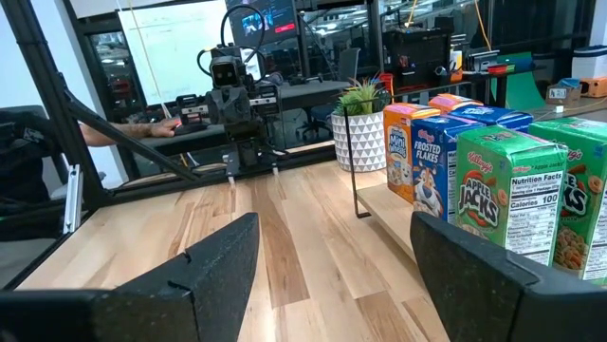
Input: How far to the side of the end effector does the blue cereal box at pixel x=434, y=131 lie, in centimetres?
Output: Right by 11.4 cm.
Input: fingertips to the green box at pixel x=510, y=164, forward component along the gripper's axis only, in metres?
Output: 0.101 m.
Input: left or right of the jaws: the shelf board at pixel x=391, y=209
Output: Right.
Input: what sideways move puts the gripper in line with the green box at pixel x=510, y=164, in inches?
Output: Right by 5.0 in.
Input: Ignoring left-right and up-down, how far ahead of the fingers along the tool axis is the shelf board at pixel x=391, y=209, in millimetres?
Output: 275 mm.
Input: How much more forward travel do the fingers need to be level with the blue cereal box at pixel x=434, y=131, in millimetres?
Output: 206 mm.
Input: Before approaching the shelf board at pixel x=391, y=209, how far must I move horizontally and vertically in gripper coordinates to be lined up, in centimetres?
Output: Right by 10.0 cm; down by 13.6 cm.
